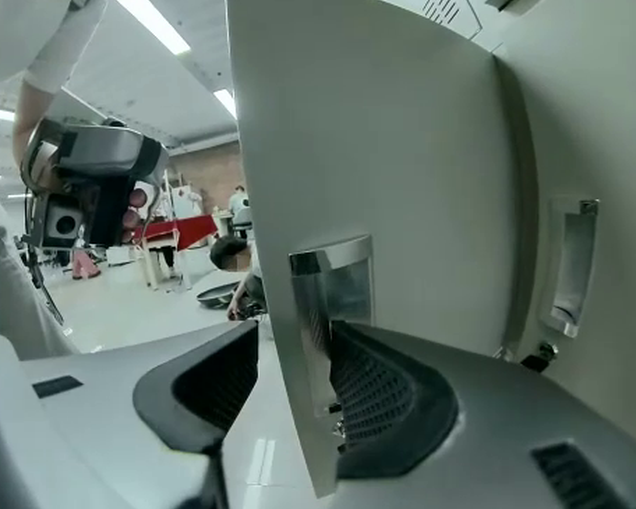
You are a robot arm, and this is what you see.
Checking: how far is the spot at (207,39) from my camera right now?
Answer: The spot at (207,39) sits about 144.1 centimeters away.
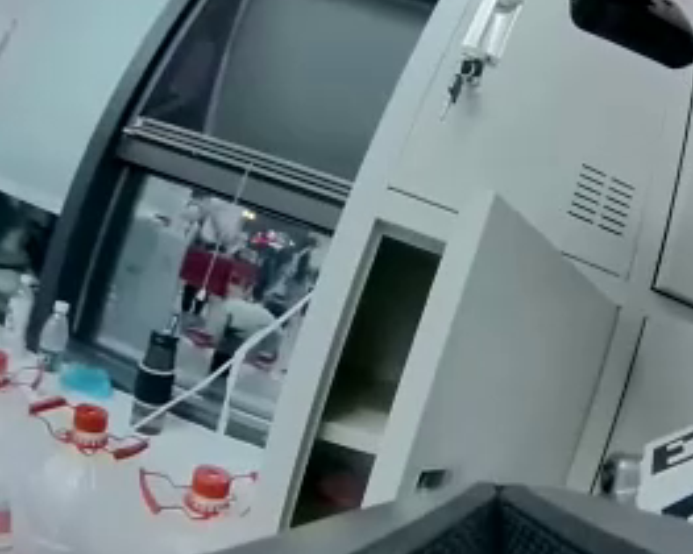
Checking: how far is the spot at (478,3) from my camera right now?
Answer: The spot at (478,3) sits about 37.3 centimeters away.
